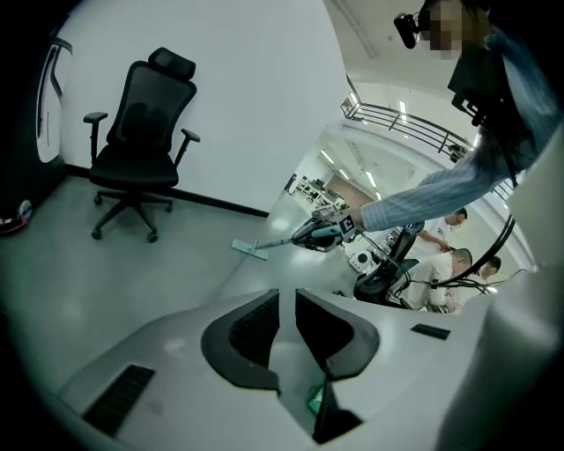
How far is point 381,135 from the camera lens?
2.290 metres

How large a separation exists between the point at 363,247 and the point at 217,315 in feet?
9.431

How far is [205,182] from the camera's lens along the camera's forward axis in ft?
3.984

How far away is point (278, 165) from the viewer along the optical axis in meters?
1.496

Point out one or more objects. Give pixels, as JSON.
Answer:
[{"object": "black office chair", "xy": [136, 150]}]

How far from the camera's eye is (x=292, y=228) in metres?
2.325

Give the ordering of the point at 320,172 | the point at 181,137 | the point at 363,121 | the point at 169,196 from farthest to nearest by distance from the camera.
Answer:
1. the point at 320,172
2. the point at 363,121
3. the point at 169,196
4. the point at 181,137

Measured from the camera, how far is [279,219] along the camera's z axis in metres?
2.329

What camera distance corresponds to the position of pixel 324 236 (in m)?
0.383

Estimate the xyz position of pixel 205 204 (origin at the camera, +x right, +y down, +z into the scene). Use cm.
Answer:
(-88.8, -23.6, 135.9)

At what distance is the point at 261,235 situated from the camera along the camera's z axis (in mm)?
1572

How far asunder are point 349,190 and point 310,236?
5.901 m

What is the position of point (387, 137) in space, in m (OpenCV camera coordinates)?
(2.274, -1.958, 2.199)

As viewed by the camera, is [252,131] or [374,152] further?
[374,152]

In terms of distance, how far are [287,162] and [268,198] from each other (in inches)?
21.12

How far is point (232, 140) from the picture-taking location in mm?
1076

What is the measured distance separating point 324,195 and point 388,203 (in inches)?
221.69

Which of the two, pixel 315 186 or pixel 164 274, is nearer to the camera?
pixel 164 274
